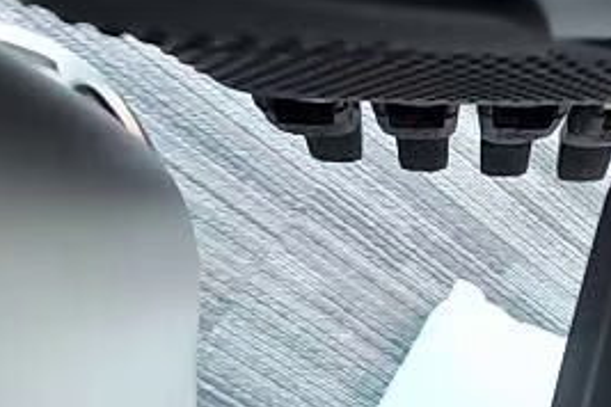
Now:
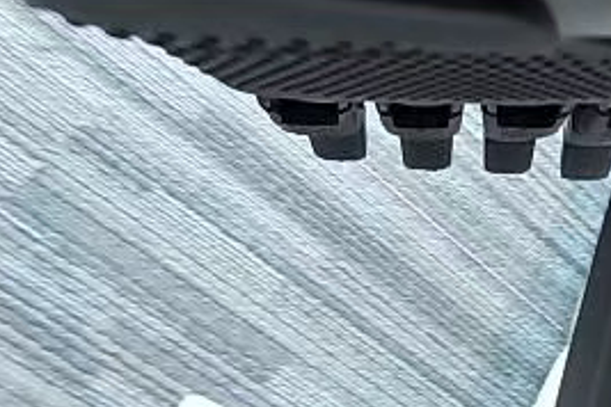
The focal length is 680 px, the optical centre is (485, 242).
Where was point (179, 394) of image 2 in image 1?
[458, 277]
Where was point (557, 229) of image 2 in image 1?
out of view
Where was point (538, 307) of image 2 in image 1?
out of view
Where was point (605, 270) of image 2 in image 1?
on the gripper
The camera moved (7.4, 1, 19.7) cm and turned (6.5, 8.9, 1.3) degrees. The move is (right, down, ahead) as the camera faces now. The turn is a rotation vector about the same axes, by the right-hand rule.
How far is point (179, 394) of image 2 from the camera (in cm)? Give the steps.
In image 1: (458, 277)
Lens distortion: small
Without the rotation = (458, 277) rotated by (-6.5, -8.9, -1.3) degrees = (351, 359)
Shift in x = 351 - 179 = 172 px
Pixels from centre = 351 - 485 = -134 px
Depth = (focal length × move right - pixels from centre × move ahead) / shift = (680 × 7.4 - (-134) × 19.7) / 172 = (5032 - (-2639.8)) / 172 = 7671.8 / 172 = 44.6 cm
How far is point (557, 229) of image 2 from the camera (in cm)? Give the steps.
In image 1: out of view, so can't triangulate
Estimated depth ≈ 67.2 cm
